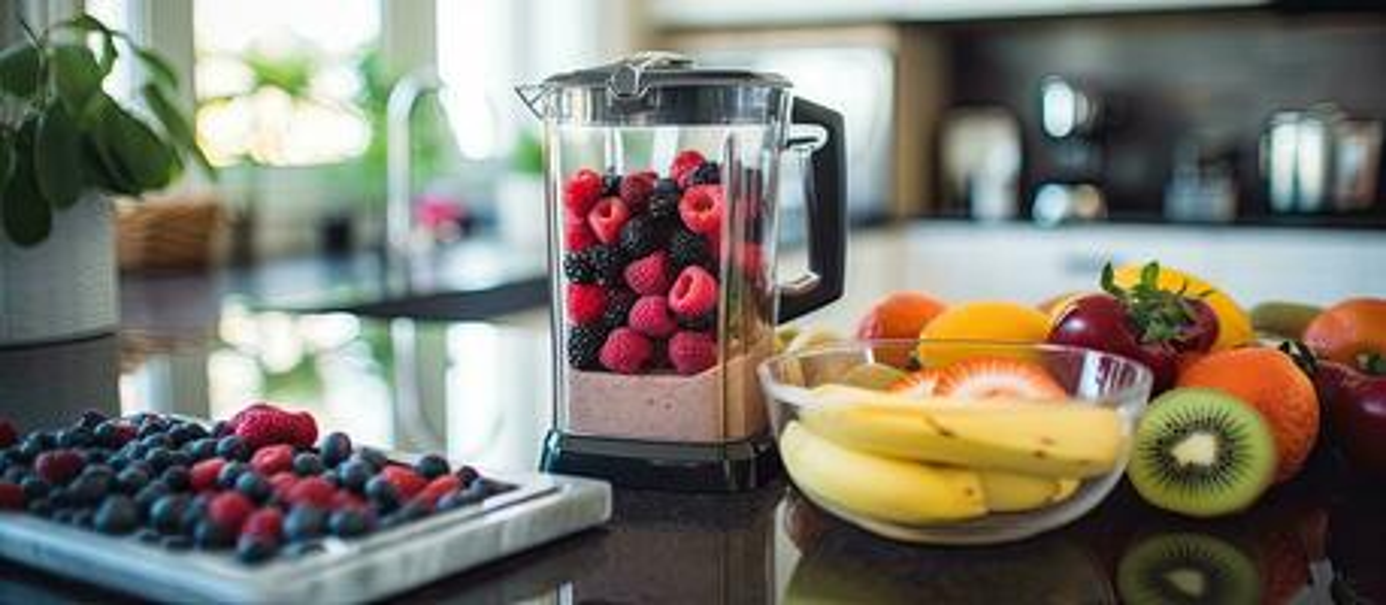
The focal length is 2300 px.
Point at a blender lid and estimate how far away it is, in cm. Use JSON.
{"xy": [661, 77], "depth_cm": 137.6}
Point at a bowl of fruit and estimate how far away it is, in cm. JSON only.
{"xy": [954, 434], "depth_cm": 117.2}
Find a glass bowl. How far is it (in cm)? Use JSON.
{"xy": [939, 355], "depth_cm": 136.8}
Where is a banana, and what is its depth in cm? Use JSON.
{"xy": [969, 431], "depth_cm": 117.0}
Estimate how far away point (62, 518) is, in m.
1.187
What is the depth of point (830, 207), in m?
1.463
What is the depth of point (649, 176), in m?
1.384
